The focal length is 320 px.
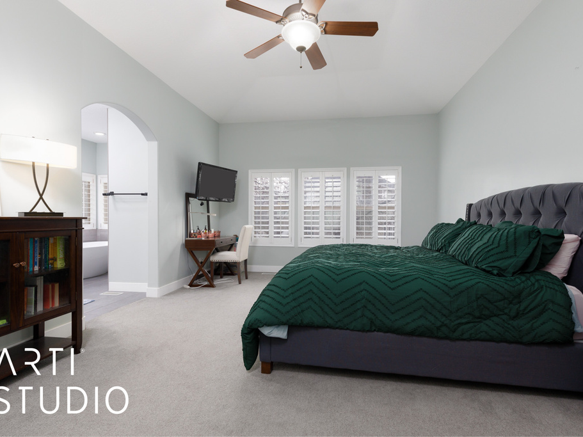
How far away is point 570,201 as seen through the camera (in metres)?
2.03

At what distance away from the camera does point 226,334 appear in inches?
107

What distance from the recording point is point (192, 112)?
4.92m

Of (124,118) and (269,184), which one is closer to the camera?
(124,118)

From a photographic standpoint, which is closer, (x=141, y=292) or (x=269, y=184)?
(x=141, y=292)

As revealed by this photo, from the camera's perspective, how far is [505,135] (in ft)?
10.1

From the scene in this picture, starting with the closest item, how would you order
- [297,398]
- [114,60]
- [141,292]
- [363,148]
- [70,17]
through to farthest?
1. [297,398]
2. [70,17]
3. [114,60]
4. [141,292]
5. [363,148]

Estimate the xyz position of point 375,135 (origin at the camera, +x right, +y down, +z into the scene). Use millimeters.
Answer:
(1433, -1417, 5421)

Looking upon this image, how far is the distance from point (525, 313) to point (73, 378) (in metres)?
2.63

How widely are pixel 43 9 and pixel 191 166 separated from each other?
2536mm

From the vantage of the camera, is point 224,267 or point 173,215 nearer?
point 173,215

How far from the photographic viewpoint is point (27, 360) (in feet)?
6.71

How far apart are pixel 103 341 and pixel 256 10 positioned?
2.80 metres

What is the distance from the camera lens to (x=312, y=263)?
6.99ft

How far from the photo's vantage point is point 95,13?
9.46 ft

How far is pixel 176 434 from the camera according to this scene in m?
1.45

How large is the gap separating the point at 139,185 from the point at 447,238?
3825 millimetres

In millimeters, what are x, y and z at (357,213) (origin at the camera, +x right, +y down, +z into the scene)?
(1139, -88, 5486)

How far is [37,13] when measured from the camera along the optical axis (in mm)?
2490

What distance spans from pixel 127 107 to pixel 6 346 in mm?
2411

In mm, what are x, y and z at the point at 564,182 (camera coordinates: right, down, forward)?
(1970, -259, 2264)

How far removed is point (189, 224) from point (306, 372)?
10.9 ft

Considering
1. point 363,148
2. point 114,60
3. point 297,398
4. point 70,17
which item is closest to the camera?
point 297,398
